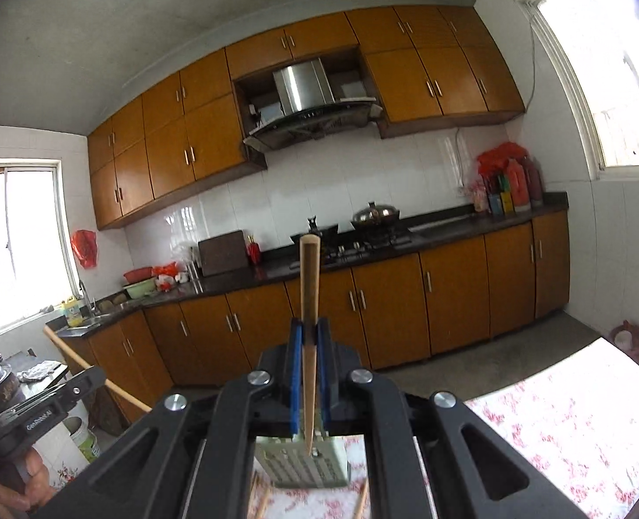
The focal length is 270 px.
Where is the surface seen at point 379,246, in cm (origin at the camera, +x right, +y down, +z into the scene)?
(33.2, -7.4, 147.6)

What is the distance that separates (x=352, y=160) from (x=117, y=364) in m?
2.109

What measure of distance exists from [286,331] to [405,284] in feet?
2.336

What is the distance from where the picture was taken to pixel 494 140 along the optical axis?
164.7 cm

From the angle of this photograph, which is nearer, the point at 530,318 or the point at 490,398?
the point at 490,398

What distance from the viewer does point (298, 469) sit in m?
0.303

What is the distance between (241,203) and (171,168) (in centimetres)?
61.0

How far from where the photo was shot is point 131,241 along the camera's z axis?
2.166 meters

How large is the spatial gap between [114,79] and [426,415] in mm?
2627

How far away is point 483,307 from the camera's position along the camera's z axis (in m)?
1.351

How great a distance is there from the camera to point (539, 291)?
1.280 metres

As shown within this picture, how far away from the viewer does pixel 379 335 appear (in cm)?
145.3

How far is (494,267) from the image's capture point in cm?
129.9

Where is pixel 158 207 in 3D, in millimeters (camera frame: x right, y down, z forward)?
(-1331, -431, 1932)

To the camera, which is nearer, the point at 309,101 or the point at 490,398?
the point at 490,398

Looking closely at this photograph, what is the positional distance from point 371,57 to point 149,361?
2.533 metres

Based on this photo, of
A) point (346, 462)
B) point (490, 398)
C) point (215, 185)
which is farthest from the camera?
point (215, 185)

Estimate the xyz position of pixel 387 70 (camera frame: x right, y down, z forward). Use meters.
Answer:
(0.436, -1.173, 1.342)

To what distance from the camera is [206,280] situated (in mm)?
1849

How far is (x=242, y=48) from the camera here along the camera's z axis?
138.5 centimetres

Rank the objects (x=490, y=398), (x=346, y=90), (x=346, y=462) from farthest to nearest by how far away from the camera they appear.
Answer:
1. (x=346, y=90)
2. (x=490, y=398)
3. (x=346, y=462)

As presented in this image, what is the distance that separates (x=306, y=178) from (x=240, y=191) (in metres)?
0.523
